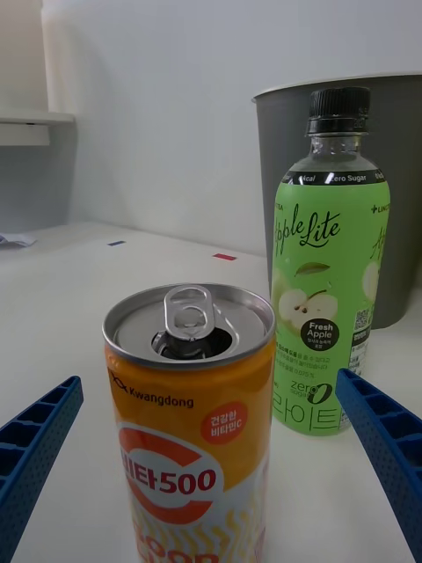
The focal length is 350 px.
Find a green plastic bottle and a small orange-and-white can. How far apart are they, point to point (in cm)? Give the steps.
Green plastic bottle: at (331, 281), depth ~ 18.5 cm
Small orange-and-white can: at (191, 427), depth ~ 8.8 cm
Difference across the image ~ 8.0 cm
Depth difference = 18.5 - 8.8 = 9.7 cm
Total distance = sqrt(difference across the image**2 + depth difference**2) = sqrt(8.0**2 + 9.7**2) = 12.6 cm
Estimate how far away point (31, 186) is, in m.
1.10
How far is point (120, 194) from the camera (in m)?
0.83
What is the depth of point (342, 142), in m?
0.18
